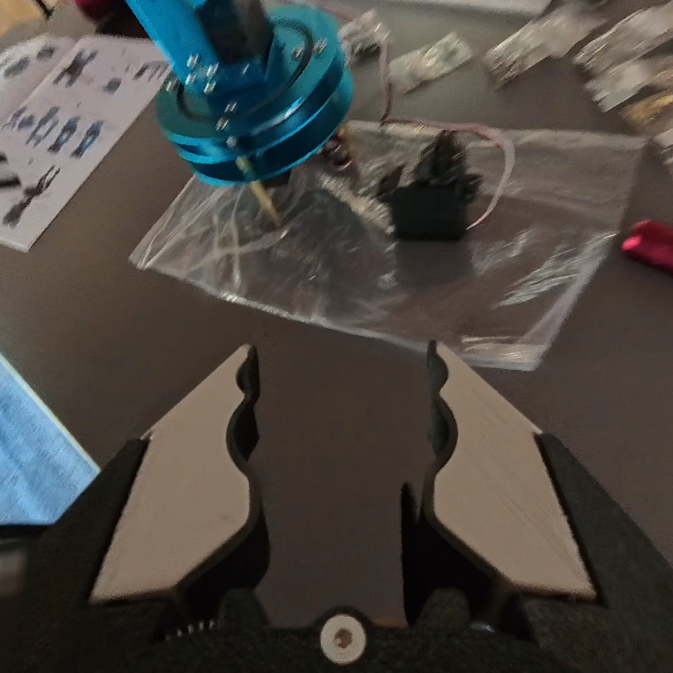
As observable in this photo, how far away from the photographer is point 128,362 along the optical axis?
0.28 m

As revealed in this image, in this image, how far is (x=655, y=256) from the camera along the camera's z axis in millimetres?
194

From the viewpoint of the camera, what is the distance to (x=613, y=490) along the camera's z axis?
0.515 feet

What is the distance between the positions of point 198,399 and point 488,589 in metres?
0.08

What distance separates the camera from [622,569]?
0.06m

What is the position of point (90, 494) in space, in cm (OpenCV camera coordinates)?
(-4.7, 3.1, 7.4)

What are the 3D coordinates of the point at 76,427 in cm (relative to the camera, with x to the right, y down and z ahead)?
(-17.1, 6.3, 26.1)

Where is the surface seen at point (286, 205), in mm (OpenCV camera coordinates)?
(-35, -91, 305)

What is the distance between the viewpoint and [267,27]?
0.815 ft

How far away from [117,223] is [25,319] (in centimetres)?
10.8

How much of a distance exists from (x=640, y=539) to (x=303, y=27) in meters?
0.30

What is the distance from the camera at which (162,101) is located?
0.27 m

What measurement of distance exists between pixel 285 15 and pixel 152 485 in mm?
296

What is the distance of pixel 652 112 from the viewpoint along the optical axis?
0.25 m

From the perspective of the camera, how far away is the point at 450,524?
0.218 ft

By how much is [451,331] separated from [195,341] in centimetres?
16.4

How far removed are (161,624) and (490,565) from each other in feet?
0.17

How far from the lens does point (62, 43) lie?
1.879 feet
